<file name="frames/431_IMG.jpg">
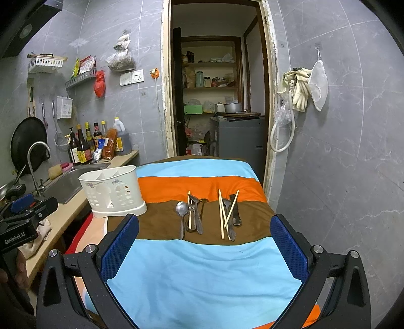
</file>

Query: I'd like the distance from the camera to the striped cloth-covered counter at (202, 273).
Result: Approx. 227 mm.
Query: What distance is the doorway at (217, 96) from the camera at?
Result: Approx. 2118 mm.
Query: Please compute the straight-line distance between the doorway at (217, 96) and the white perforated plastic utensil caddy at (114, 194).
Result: Approx. 2159 mm.
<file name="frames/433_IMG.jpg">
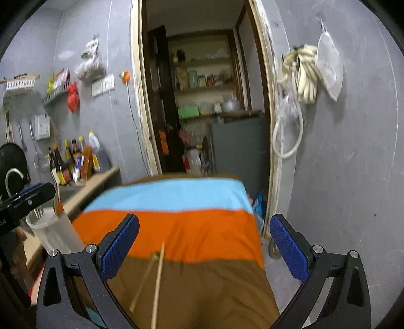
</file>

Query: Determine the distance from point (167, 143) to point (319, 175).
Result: Approx. 1422 mm.
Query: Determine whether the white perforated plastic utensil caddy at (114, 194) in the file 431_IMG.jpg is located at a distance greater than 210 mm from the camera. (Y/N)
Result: Y.
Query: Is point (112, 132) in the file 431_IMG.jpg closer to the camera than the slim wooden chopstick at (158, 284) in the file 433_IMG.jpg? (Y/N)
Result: N.
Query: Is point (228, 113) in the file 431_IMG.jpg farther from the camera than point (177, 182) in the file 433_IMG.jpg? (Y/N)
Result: Y.
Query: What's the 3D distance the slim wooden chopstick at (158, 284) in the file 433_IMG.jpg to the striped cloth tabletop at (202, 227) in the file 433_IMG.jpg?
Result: Approx. 163 mm.
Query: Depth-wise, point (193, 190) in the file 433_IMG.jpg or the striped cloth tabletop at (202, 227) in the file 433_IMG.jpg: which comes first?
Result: The striped cloth tabletop at (202, 227) in the file 433_IMG.jpg.
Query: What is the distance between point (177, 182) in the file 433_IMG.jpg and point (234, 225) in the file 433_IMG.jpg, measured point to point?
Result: Approx. 260 mm.
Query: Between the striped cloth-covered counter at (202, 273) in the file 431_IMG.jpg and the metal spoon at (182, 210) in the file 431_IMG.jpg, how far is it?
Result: Approx. 190 mm.
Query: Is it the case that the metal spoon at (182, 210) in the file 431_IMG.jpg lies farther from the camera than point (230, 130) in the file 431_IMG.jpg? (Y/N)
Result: N.
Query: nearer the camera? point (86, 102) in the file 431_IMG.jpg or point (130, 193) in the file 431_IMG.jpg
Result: Point (130, 193) in the file 431_IMG.jpg.
